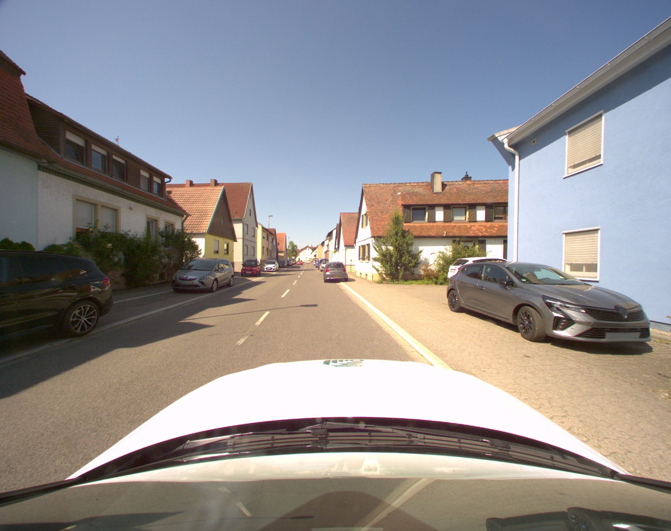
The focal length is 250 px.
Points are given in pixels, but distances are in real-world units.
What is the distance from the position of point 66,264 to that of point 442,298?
1007 centimetres

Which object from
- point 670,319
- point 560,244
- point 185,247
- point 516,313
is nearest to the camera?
point 670,319

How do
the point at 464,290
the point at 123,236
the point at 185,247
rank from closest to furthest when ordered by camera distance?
1. the point at 464,290
2. the point at 123,236
3. the point at 185,247

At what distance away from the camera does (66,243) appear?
926cm

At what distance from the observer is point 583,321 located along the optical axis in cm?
392

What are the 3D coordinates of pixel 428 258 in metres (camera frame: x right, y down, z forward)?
(6.03, -0.34, 17.21)

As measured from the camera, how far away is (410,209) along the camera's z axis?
1797cm

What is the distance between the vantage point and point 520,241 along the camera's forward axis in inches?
338

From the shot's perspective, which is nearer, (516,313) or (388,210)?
(516,313)

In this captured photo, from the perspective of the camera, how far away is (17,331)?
13.1 ft

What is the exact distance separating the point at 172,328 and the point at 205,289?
20.8 feet

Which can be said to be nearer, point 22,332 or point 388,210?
point 22,332

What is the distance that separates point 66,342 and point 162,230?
12050mm

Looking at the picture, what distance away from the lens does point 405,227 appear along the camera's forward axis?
1771 cm

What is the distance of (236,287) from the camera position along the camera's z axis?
1435cm

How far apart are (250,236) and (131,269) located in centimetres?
2337

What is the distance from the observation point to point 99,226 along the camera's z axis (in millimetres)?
10577

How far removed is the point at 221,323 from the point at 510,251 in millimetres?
9715

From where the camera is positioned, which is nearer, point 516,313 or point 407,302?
point 516,313

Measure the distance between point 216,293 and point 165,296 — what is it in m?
2.04

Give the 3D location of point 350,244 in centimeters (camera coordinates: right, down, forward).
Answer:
(125, -239, 3069)

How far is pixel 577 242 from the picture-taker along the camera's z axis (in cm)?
662

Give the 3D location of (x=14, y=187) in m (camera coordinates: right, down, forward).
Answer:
(-9.91, -2.30, 7.65)
